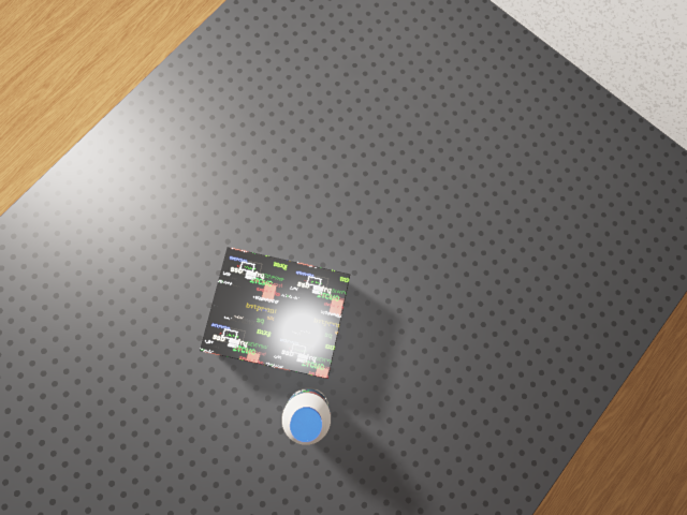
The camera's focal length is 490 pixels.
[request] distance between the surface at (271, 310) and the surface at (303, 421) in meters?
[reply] 0.122 m.
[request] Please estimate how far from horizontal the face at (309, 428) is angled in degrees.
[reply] 0 degrees.
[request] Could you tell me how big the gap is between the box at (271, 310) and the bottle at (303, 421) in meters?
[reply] 0.017 m.
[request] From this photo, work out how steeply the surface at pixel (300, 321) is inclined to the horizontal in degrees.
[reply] 0 degrees.
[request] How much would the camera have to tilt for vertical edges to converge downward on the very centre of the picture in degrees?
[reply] 11 degrees.
